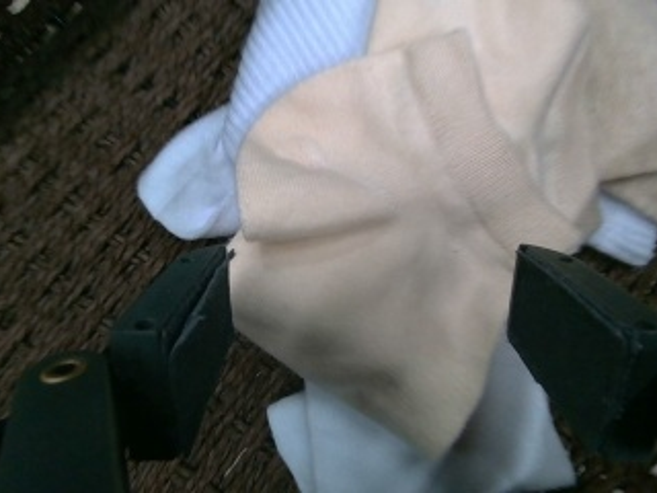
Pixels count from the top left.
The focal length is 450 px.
What is the depth value of point (25, 19) in inches? Leave out the unit. Answer: 6.4
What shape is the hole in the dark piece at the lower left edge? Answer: Round
Checking: how far is point (534, 432) from my camera right now in inches? Leave out the unit. Answer: 5.5
What's the range from the camera to the crumpled beige cloth @ (426, 206) in inches? Leave out the unit. Answer: 5.0
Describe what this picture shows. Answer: Beige and pale bluish-white pieces of fabric, which look like socks, lie in a pile on a dark brown woven surface, with dark gripper fingers on either side.
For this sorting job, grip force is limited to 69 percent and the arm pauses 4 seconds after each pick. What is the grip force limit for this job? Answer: The grip force is limited to 69 percent.
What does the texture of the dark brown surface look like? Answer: Woven, like wicker
Range to point (142, 257) in inches? Leave out the unit. Answer: 6.4
